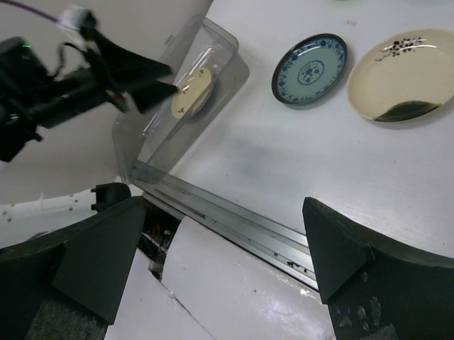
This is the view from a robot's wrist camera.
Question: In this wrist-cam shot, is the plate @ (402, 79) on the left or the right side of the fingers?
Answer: Right

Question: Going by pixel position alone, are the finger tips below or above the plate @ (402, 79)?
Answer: Below

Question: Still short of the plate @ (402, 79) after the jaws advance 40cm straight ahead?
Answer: No

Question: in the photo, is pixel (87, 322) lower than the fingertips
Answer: Yes

